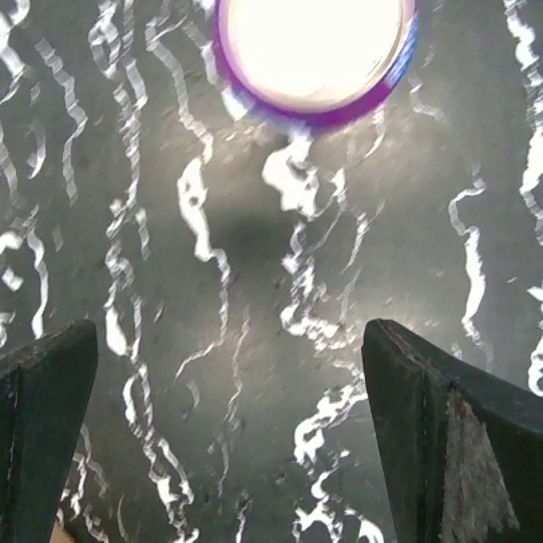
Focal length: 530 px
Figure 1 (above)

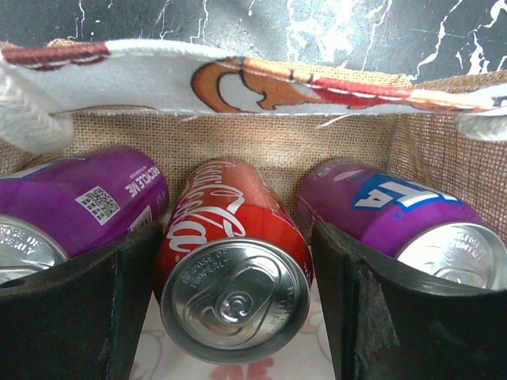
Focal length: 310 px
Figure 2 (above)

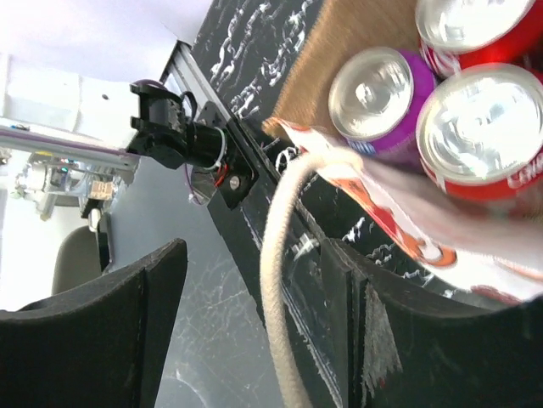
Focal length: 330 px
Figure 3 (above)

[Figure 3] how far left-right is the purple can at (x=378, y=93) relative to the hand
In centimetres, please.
6.9 cm right
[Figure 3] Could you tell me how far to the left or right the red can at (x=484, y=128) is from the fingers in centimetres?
10.4 cm right
